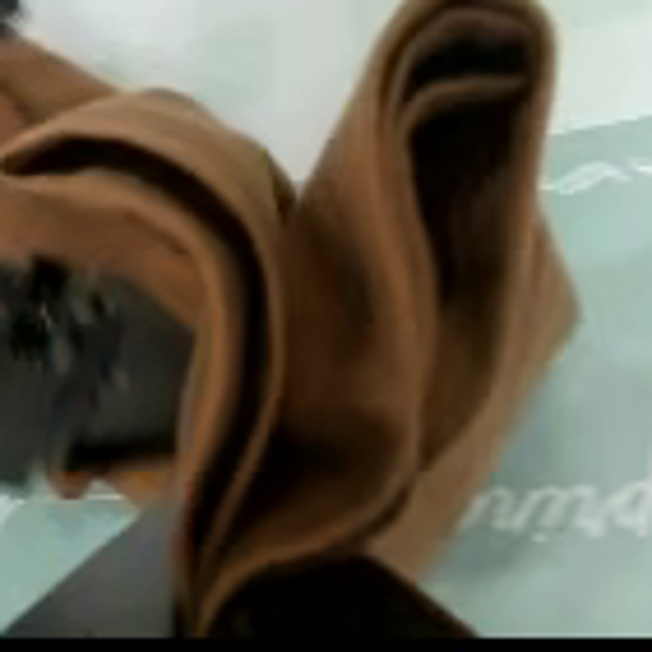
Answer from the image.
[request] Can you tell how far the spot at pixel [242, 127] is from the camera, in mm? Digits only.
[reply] 474
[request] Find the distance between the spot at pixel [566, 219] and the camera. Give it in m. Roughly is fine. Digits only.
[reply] 0.42
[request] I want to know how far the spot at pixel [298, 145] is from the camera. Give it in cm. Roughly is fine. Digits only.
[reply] 46
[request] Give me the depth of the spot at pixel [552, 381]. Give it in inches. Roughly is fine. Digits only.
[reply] 16
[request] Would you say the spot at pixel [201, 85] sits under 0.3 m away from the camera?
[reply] No.
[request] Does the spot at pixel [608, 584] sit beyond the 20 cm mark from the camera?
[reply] Yes.
